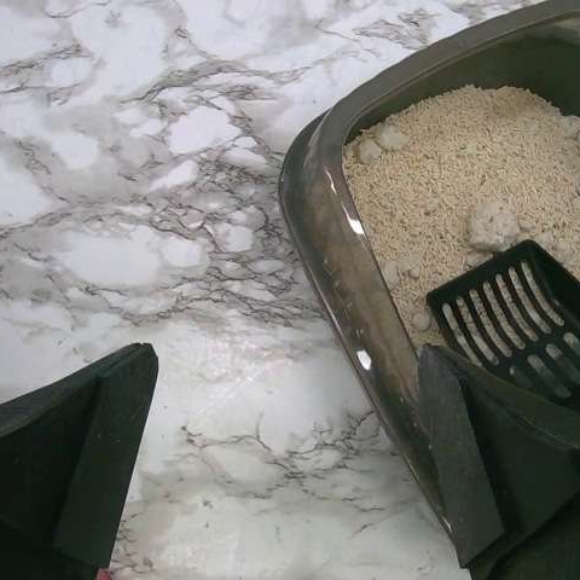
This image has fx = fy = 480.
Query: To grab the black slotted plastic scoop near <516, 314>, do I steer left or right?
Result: Right
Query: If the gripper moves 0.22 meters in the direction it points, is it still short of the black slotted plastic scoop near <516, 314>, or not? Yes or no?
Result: No
